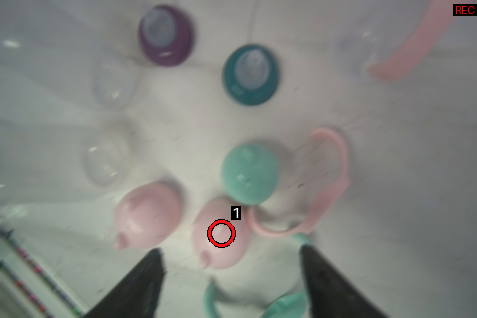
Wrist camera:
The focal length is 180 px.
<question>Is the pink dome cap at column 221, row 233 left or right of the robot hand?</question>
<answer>left</answer>
